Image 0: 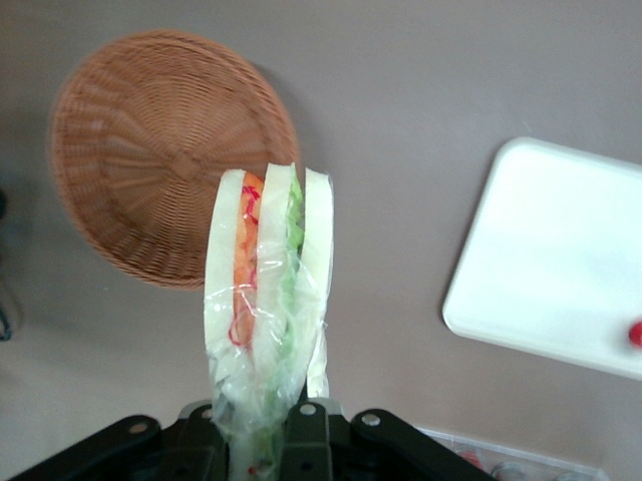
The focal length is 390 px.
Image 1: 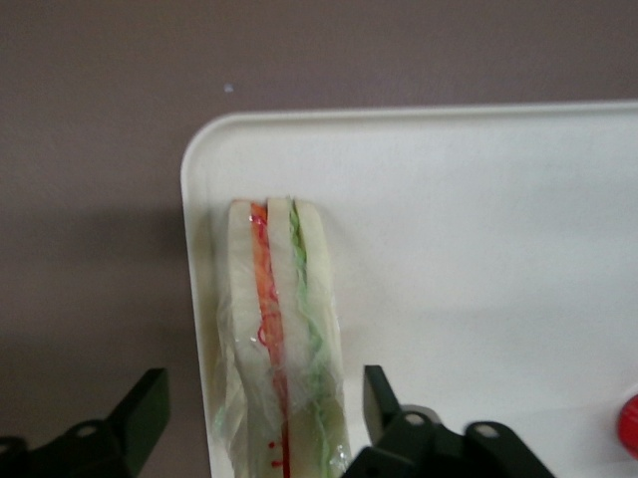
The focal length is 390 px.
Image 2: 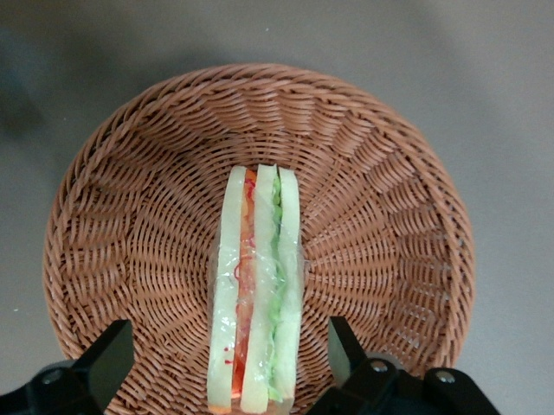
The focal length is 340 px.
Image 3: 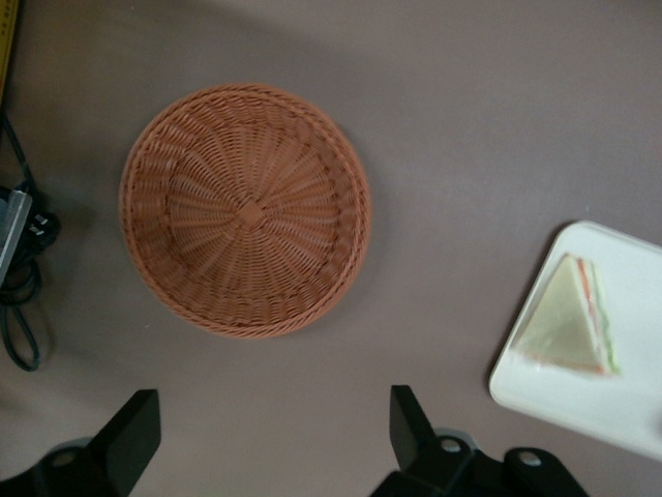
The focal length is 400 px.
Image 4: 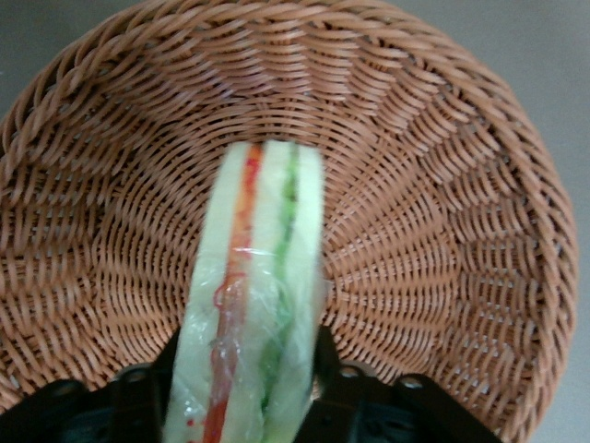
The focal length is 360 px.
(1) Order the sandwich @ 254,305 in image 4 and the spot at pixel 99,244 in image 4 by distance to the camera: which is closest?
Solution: The sandwich @ 254,305 in image 4, I think.
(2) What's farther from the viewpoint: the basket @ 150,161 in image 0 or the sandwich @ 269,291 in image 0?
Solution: The basket sits farther back.
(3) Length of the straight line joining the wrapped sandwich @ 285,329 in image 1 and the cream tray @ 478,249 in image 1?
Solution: It's about 13.2 cm.
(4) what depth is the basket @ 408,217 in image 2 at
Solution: It's 24.3 cm away.
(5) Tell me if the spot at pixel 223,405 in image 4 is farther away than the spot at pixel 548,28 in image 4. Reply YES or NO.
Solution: NO.
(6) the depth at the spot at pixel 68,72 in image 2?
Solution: 26.0 cm, roughly.
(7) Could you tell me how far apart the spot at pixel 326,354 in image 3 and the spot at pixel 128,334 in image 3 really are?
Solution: I get 27.9 cm.
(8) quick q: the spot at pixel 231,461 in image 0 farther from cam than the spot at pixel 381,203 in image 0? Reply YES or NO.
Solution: NO.
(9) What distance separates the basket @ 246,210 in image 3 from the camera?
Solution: Maybe 51.1 cm.
